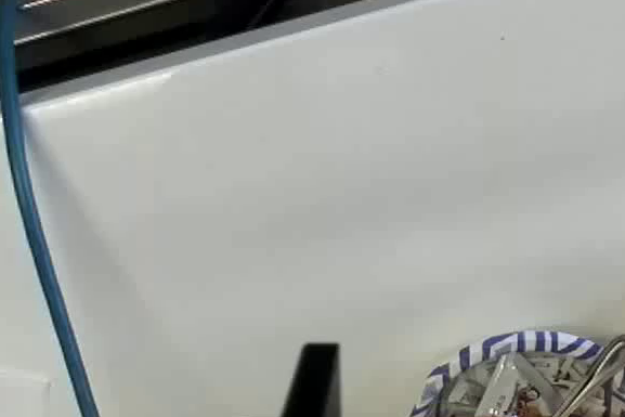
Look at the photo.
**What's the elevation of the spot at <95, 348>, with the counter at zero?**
0.0 centimetres

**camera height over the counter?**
40.7 centimetres

